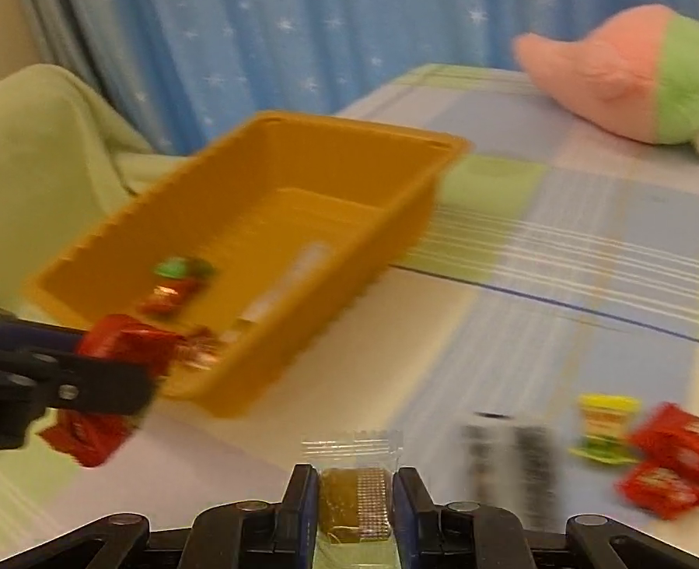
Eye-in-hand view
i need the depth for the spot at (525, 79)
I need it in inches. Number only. 26.6
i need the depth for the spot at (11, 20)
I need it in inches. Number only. 47.2
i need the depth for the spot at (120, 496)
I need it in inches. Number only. 11.6
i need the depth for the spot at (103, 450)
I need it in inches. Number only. 7.6
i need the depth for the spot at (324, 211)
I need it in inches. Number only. 19.1
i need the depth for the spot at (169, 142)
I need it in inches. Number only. 50.4
